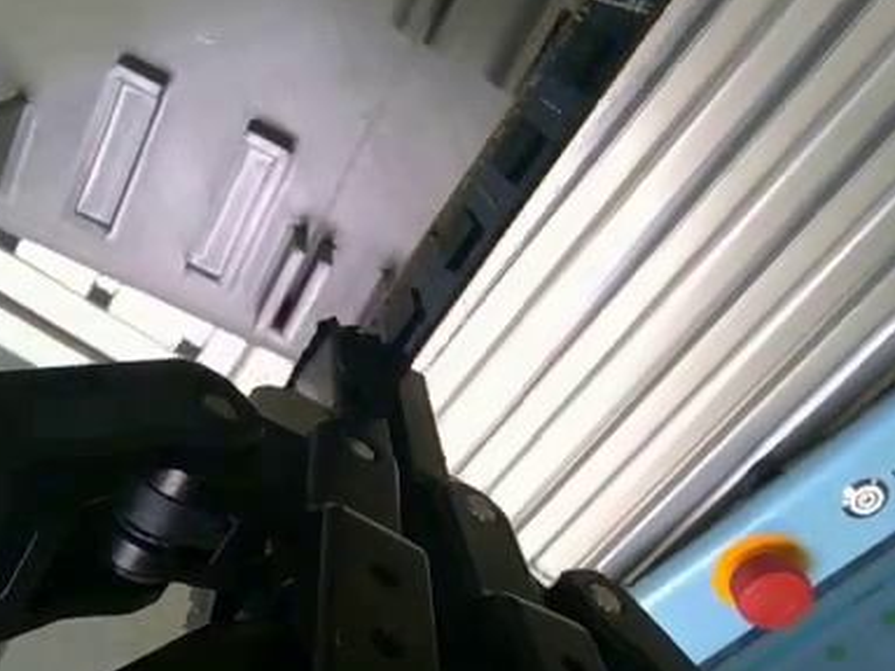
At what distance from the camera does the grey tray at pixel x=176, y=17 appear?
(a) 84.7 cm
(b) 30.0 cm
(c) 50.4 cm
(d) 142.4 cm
b
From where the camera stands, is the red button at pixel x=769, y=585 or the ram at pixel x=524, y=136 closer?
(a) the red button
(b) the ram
b
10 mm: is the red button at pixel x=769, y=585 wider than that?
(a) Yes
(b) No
a
